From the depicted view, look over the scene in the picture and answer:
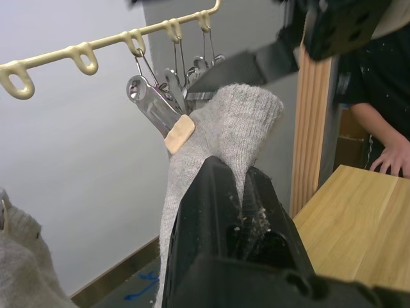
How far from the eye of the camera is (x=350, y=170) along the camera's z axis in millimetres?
434

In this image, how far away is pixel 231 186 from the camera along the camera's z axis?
0.071m

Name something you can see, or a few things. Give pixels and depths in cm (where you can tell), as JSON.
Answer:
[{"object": "clip", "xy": [157, 112]}, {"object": "grey sock", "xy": [232, 132], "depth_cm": 8.6}]

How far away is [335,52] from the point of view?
0.108 m

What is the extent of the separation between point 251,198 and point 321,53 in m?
0.074

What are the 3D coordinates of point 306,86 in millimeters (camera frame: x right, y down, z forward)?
(164, -105, 396)

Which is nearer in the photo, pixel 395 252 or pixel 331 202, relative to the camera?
pixel 395 252

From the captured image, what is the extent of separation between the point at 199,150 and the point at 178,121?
3.4 centimetres

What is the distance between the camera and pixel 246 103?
3.54 inches

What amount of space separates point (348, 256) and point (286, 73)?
0.829 feet

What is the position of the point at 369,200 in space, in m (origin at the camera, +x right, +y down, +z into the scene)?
(0.240, 0.067, 0.355)

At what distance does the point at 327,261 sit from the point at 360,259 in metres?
0.035

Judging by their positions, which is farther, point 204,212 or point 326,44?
point 326,44

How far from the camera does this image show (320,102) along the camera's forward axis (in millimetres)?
405

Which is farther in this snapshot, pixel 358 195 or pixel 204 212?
pixel 358 195

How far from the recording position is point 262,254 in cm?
6.2

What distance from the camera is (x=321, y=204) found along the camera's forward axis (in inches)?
15.02

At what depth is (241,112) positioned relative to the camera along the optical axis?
3.51 inches
